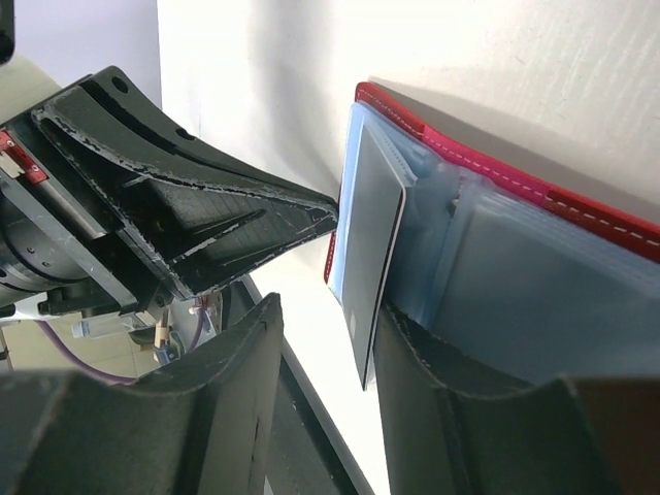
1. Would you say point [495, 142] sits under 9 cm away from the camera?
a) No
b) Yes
a
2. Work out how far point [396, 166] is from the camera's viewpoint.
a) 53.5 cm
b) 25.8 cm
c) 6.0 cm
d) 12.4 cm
d
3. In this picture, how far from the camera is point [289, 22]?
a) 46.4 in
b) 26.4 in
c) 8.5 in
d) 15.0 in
c
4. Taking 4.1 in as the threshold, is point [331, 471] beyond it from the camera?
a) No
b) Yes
b
